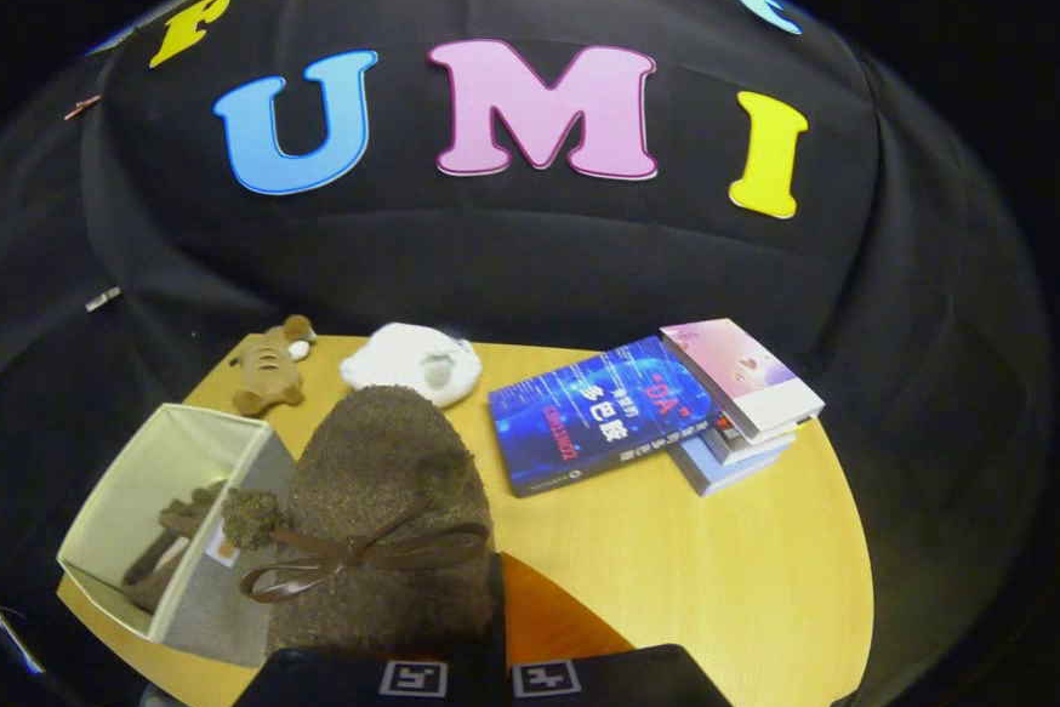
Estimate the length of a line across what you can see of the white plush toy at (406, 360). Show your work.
True size ≈ 17.3 cm
Edges: (357, 350), (477, 376)
Size in pixels = √((477 − 357)² + (376 − 350)²) = 123 px
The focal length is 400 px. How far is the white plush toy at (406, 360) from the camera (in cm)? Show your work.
Depth = focal length × true size / size in pixels = 400 × 17.3 / 123 = 56.3 cm
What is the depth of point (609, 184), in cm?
54.4
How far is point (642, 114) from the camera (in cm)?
43.3
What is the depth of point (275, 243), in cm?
67.8
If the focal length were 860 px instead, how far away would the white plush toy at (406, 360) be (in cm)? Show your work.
Depth = focal length × true size / size in pixels = 860 × 17.3 / 123 = 121.0 cm
